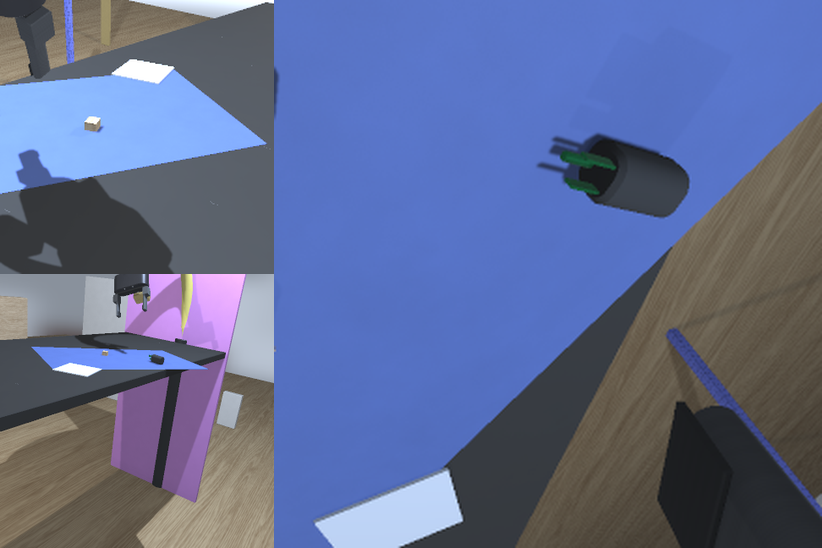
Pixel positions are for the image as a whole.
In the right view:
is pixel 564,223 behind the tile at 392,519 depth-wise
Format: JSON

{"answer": false}

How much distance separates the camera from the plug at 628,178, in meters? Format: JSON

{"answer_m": 0.262}

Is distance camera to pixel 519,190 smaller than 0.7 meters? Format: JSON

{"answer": true}

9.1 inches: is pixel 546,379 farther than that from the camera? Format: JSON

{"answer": true}

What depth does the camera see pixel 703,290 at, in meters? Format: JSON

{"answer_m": 2.217}

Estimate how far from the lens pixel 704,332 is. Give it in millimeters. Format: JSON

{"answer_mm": 2443}

